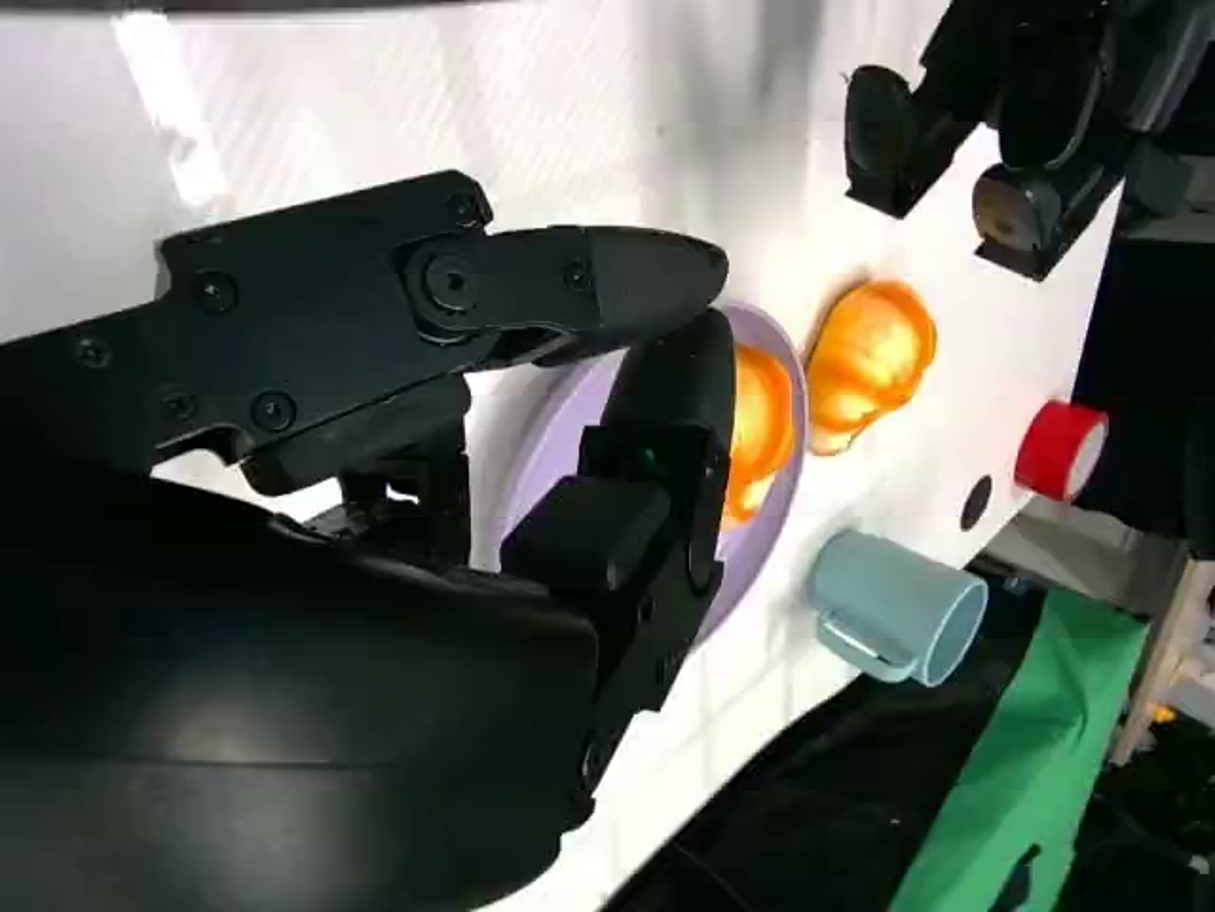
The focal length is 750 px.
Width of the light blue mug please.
0.112 m
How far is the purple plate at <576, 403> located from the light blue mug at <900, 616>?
0.284 m
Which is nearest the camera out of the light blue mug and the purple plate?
the purple plate
